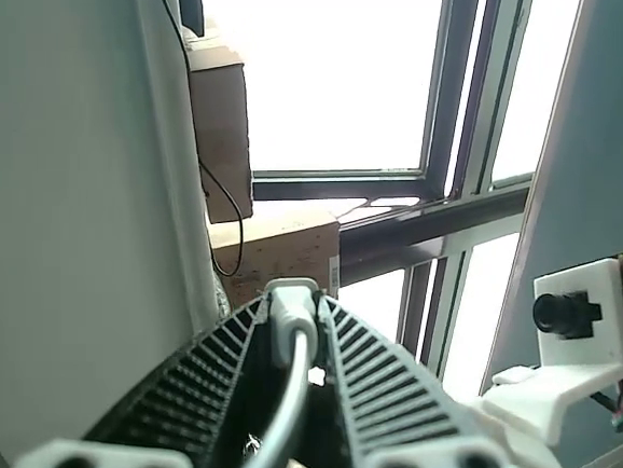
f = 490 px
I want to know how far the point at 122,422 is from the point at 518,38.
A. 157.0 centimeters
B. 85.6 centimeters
B
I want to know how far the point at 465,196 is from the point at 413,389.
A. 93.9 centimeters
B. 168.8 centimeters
A
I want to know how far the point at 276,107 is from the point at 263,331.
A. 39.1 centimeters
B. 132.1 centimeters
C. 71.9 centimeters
C
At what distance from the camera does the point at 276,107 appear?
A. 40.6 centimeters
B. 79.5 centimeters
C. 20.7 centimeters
B
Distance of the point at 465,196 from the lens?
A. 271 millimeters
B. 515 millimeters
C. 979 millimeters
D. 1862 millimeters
C
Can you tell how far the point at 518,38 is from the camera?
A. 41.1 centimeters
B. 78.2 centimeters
B
